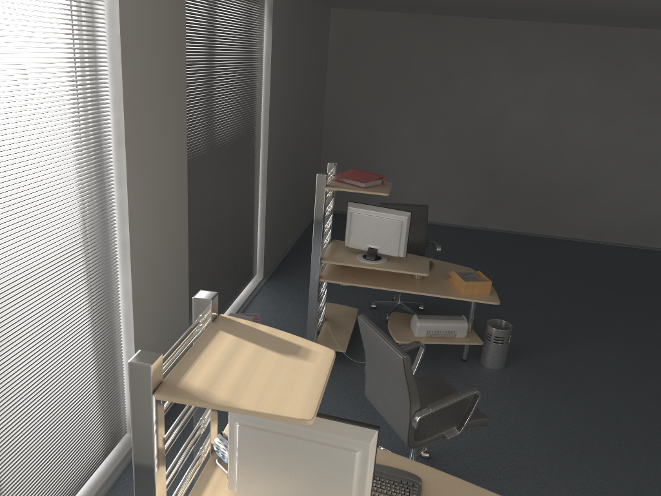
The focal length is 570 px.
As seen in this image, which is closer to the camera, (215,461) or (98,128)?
(215,461)

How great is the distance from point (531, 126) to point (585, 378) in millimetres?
4494

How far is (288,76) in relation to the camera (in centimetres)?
622

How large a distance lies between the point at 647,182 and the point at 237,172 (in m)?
6.17

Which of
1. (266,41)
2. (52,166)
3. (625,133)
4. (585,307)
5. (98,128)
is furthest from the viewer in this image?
(625,133)

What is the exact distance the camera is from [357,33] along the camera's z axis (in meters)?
8.20

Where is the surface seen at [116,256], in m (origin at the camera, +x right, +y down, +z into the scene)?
(-1.19, 0.05, 3.19)

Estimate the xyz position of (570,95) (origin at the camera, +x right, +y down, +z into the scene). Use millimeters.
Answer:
(3349, -2126, 7974)

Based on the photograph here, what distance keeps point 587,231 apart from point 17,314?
8.00m

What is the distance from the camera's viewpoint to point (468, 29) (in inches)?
313

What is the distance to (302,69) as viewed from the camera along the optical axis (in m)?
6.85

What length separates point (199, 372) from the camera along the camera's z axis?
1768 mm

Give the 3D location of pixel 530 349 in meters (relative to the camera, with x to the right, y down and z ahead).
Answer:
(1.82, 0.92, 5.20)

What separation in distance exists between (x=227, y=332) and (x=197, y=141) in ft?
8.01

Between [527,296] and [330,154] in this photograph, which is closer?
[527,296]

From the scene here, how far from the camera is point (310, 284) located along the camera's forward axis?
4535 mm

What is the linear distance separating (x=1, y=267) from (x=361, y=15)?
6.95m

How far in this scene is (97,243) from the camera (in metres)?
2.97

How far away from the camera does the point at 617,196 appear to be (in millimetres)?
8291

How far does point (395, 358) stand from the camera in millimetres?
2890

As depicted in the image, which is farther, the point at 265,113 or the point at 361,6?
the point at 361,6

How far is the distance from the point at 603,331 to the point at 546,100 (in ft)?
12.4

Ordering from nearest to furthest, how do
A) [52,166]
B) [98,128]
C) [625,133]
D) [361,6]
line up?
[52,166]
[98,128]
[361,6]
[625,133]
